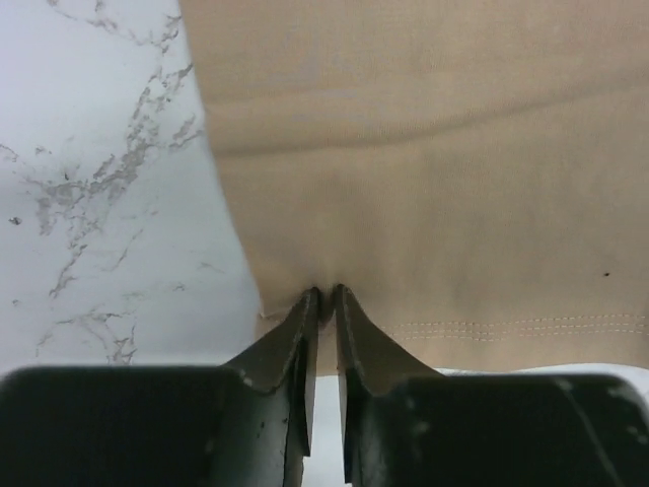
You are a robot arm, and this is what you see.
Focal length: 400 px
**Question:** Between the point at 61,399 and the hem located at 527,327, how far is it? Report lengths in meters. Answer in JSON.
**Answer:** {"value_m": 0.161}

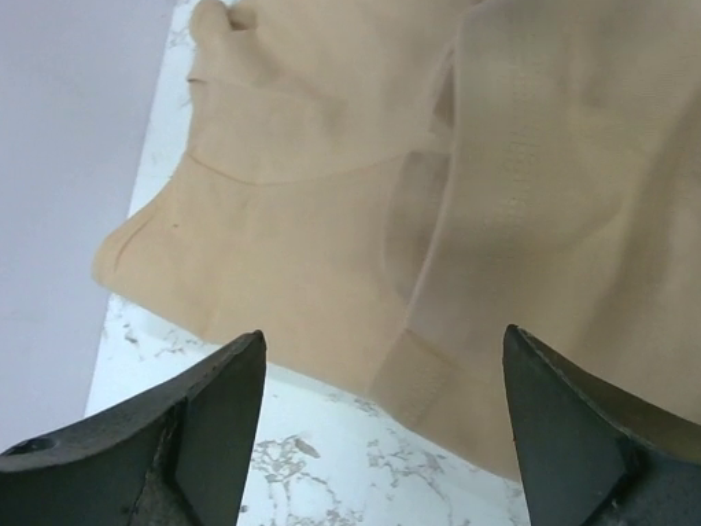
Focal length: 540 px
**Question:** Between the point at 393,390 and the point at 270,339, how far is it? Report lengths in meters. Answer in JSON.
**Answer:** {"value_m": 0.085}

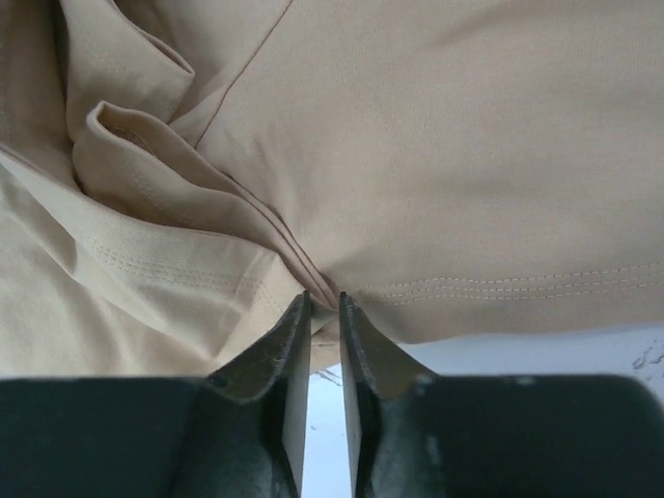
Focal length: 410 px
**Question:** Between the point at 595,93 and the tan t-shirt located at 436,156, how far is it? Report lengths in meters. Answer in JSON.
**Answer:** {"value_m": 0.046}

